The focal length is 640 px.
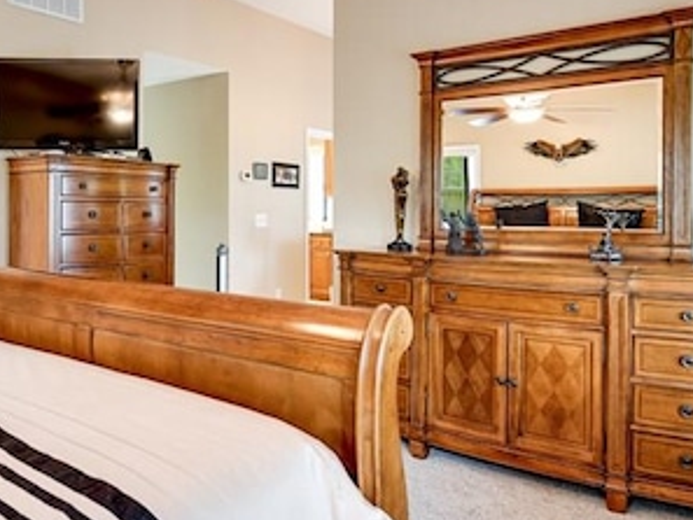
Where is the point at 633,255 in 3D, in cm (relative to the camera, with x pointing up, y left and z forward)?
(4, -129, 327)

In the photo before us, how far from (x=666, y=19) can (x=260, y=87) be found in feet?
11.7

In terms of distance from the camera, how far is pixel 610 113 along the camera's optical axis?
3.29 metres

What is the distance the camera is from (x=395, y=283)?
336 cm

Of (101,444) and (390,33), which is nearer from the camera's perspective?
(101,444)

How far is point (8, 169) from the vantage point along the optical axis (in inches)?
146

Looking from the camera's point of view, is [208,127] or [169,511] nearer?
[169,511]

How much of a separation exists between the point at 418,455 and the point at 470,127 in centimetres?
172

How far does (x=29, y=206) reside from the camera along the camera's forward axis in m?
3.65

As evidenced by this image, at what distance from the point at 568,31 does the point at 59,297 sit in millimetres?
2684

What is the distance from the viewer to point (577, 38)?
129 inches

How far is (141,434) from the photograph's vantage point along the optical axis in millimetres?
1283

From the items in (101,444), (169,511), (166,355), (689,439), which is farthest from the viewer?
(689,439)

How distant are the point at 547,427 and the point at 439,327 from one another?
24.1 inches

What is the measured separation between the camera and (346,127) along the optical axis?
154 inches

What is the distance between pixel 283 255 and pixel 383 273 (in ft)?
10.2

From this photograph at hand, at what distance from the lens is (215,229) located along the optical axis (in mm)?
5738

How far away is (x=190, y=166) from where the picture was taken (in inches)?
232

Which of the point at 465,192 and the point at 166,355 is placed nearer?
the point at 166,355

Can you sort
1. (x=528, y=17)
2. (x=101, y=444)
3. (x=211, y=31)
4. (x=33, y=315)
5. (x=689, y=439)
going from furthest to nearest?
(x=211, y=31) → (x=528, y=17) → (x=689, y=439) → (x=33, y=315) → (x=101, y=444)

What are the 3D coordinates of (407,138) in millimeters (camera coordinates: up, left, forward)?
(708, -321, 3757)

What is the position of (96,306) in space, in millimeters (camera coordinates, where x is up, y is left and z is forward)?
(-143, 770, 1887)

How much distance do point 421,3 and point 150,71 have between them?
8.55ft
